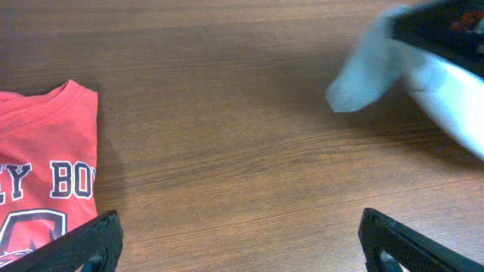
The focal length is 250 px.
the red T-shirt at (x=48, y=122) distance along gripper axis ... 20.3 centimeters
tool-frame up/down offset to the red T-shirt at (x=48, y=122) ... Down 4.2 centimeters
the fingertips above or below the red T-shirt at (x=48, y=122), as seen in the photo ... Below
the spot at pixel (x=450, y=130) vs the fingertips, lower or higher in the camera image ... Higher
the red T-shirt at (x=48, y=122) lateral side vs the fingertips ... Left
